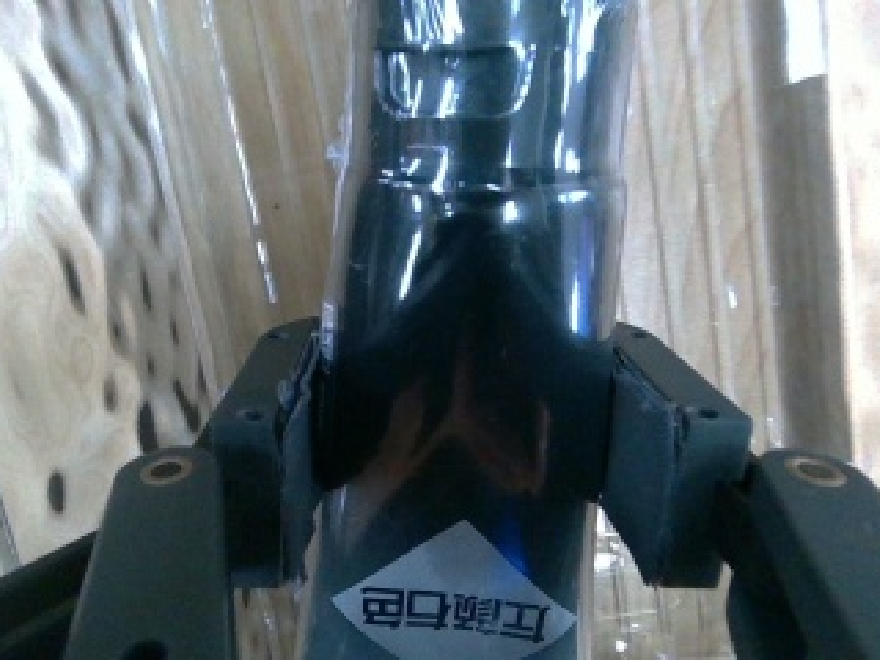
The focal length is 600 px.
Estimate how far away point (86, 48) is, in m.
0.11
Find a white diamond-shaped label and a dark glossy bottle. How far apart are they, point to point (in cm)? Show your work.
White diamond-shaped label: pixel (452, 606), depth ≈ 7.8 cm
Dark glossy bottle: pixel (460, 441), depth ≈ 7.5 cm
Offset across the image ≈ 2.2 cm
Depth offset = 7.8 - 7.5 = 0.3 cm
Total distance = sqrt(offset across the image^2 + depth offset^2) = sqrt(2.2^2 + 0.3^2) = 2.2 cm
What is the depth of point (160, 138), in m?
0.14
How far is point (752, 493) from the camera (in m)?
0.07
